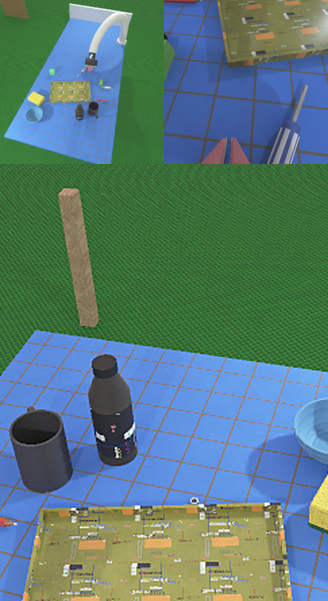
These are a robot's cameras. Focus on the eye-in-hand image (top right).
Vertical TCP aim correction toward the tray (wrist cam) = up
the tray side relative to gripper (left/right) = right
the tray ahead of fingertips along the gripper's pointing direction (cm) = 11.6
